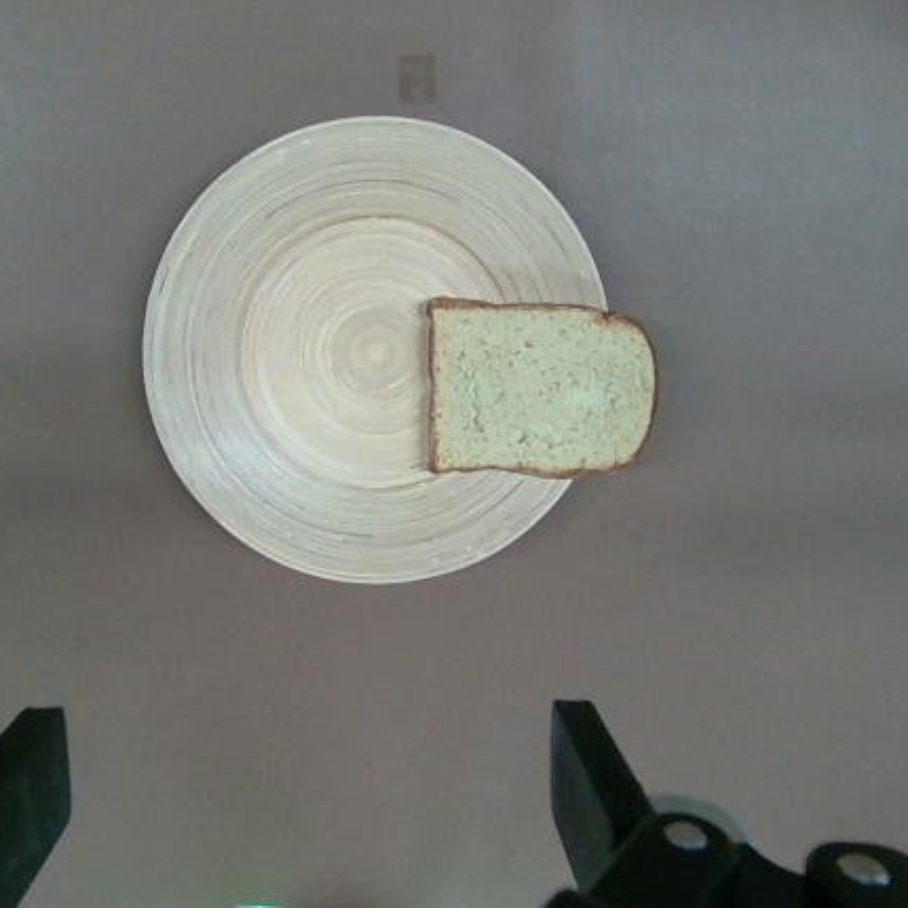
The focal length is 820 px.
Please state the horizontal and vertical adjustment that aligns the gripper's axis with the bread at (539, 385). Answer in a sentence.
=> You point straight at the bread at (539, 385) after moving 4.7 in to the right and 1.8 in up.
How far forward of the tool tip is the bread at (539, 385), along the tool axis? Answer in a sentence.
=> In the pointing direction, the distance still to close between the jaws and the bread at (539, 385) is 14.2 in.
